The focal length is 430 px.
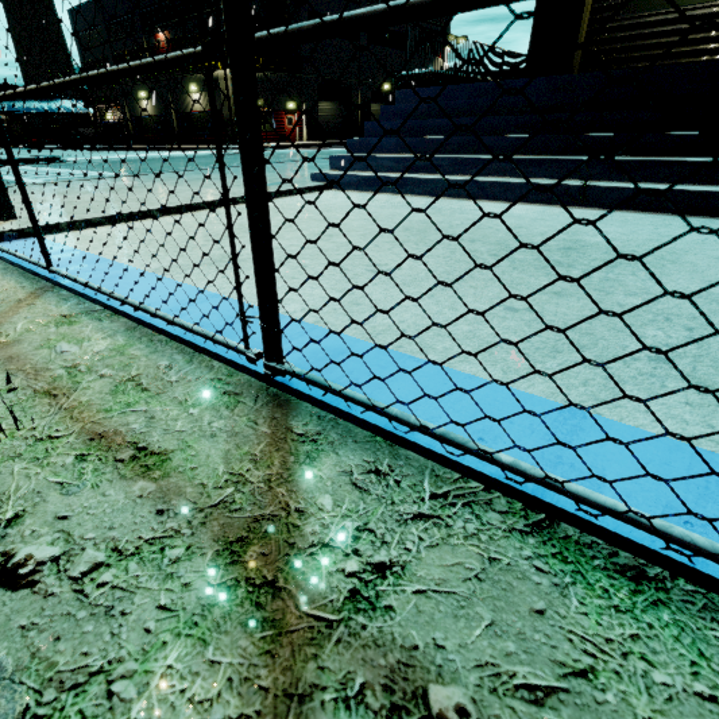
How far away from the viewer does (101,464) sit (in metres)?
1.29

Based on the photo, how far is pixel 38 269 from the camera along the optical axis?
3141 mm

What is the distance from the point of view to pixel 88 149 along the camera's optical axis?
4252 cm

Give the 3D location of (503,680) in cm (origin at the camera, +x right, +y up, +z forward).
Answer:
(26, -59, 78)

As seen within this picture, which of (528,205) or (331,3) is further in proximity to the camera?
(331,3)

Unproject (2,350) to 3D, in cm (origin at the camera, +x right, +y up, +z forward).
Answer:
(-175, 4, 201)

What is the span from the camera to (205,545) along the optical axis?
103cm

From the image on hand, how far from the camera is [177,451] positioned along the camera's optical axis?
135 centimetres

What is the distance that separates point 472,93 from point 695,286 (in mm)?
6745

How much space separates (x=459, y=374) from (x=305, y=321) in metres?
0.86

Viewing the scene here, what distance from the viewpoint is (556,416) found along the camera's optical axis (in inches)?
57.7

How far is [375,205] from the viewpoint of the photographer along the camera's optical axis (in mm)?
5683

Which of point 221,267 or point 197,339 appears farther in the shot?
point 221,267

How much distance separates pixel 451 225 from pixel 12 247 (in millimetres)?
4094

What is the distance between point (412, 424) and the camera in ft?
4.36

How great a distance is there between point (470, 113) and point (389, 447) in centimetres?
781

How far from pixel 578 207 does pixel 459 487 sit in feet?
16.9

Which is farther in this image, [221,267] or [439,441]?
[221,267]

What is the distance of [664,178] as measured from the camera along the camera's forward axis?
518 cm

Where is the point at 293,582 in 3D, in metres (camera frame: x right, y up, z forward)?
(-0.15, -0.51, 0.94)

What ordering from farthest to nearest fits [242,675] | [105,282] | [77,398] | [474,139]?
[474,139], [105,282], [77,398], [242,675]

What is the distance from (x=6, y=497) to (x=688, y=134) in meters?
6.97

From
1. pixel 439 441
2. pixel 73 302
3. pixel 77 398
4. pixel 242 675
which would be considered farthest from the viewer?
pixel 73 302
